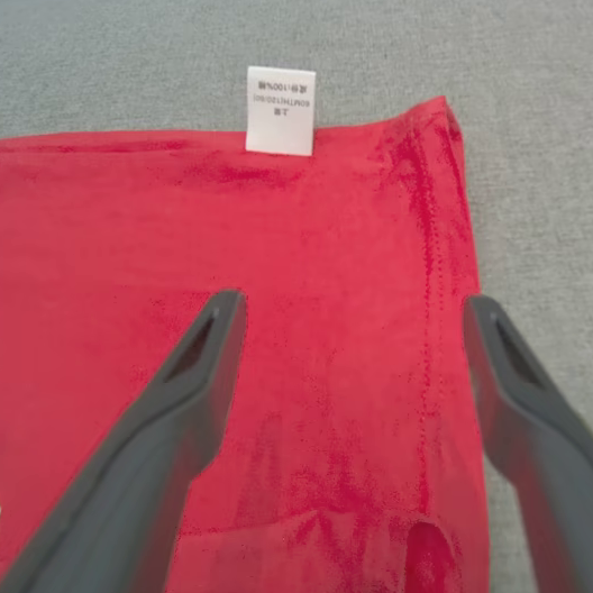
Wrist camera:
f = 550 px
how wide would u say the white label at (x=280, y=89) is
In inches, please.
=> 1.0 in
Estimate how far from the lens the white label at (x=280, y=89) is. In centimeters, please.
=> 19.9 cm
